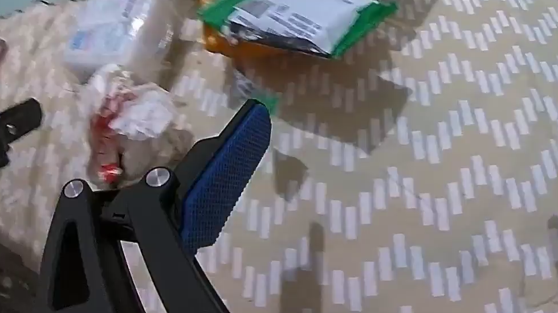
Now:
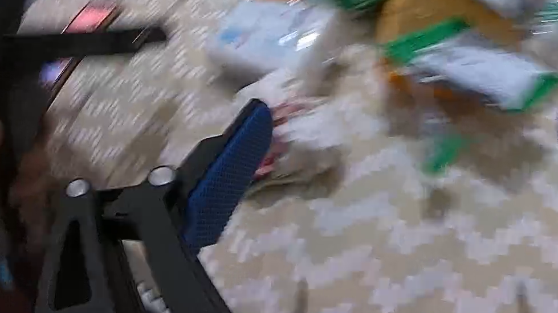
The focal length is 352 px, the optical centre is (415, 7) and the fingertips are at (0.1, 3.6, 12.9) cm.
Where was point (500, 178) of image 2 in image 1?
[358, 133]
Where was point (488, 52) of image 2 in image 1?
out of view
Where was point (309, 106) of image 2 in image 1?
[136, 95]
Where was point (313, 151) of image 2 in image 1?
[148, 141]
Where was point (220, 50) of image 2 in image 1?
[72, 57]
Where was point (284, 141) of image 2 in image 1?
[121, 136]
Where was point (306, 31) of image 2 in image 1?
[136, 15]
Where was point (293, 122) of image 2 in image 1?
[123, 114]
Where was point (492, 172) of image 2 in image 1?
[348, 128]
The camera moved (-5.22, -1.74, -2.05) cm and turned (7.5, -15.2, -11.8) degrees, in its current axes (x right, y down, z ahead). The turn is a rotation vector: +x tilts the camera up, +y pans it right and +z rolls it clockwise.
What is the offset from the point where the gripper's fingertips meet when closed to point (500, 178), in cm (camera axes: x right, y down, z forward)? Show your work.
Match in image 1: (358, 133)
Lens distortion: too large to triangulate
Estimated depth ≈ 18.8 cm
Right of the camera ≈ 5.1 cm
Down from the camera ≈ 10.2 cm
Offset = (right, down, depth) − fingertips = (5.1, 10.2, 18.8) − (0.1, 3.6, 12.9) = (5.0, 6.6, 5.9) cm
If I closed now, would that point be between the fingertips? no
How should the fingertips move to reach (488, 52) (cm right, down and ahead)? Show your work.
Match in image 1: out of view, so can't triangulate
Estimated depth ≈ 20.8 cm
Right of the camera = (x − centre x) × depth / focal length = (488 − 415) × 20.8 / 352 = 4.3 cm
Down from the camera = (y − centre y) × depth / focal length = (52 − 7) × 20.8 / 352 = 2.7 cm
Offset = (right, down, depth) − fingertips = (4.3, 2.7, 20.8) − (0.1, 3.6, 12.9) = (4.2, -0.9, 7.9) cm
If I closed now, would that point be between the fingertips? no
